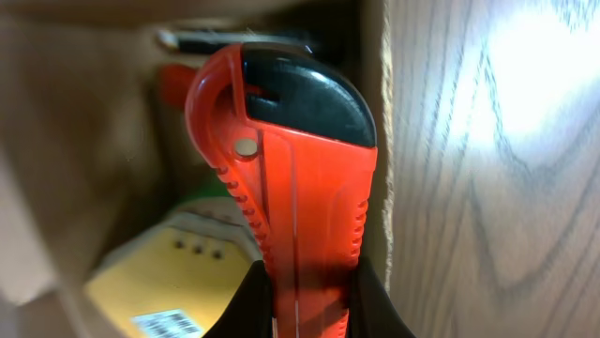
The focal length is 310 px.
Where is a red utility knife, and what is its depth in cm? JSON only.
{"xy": [265, 98], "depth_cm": 5.9}
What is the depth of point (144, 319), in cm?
14.0
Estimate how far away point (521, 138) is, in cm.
18.8
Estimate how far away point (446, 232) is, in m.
0.216
